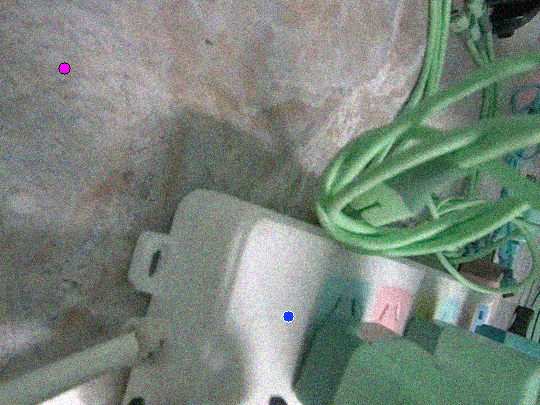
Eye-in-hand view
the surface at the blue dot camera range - 4.3 inches
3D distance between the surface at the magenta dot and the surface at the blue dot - 3.3 inches
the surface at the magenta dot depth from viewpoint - 3.1 inches
